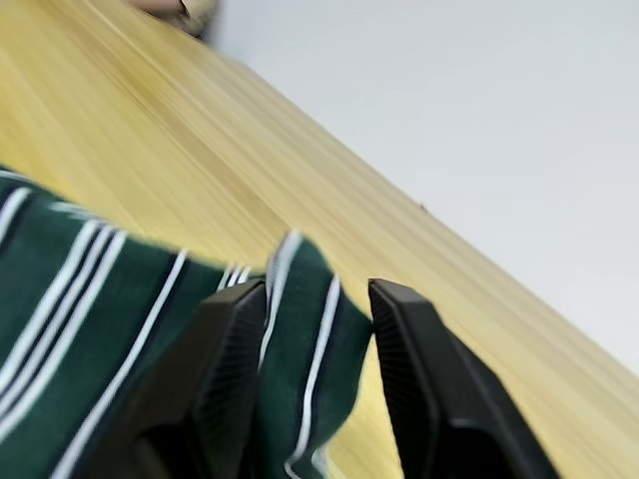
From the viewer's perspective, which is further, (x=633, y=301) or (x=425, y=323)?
(x=633, y=301)

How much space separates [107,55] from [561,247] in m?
0.68

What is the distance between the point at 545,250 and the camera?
0.48 meters

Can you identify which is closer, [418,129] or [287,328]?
[287,328]

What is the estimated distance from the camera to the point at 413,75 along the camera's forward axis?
54.3 cm

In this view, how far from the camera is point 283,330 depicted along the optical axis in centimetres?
10.5

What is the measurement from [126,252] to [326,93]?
61.2 cm

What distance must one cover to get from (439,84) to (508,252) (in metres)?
0.31

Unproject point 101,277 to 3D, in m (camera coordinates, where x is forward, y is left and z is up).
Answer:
(0.134, 0.096, -0.010)

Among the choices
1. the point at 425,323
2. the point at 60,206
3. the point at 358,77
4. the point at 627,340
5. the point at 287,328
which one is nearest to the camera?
the point at 425,323

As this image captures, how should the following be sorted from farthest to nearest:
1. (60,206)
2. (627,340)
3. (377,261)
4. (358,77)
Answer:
(358,77)
(627,340)
(377,261)
(60,206)

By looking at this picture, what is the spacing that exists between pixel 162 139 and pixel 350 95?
0.44 m

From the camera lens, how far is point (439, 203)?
559 mm

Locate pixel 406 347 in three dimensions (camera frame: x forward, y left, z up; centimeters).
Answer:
(6.6, -1.9, -2.0)

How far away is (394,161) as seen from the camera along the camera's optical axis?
1.958 ft

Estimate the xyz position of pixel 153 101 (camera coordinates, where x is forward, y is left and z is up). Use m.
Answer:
(0.345, 0.188, 0.176)

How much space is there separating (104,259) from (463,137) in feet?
1.84

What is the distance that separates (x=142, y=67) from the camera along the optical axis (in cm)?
39.5

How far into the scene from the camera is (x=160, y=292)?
140mm

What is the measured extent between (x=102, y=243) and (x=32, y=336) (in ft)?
0.15

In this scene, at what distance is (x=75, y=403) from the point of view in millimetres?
114

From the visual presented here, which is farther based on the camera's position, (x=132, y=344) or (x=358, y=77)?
(x=358, y=77)

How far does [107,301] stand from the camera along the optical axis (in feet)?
0.44
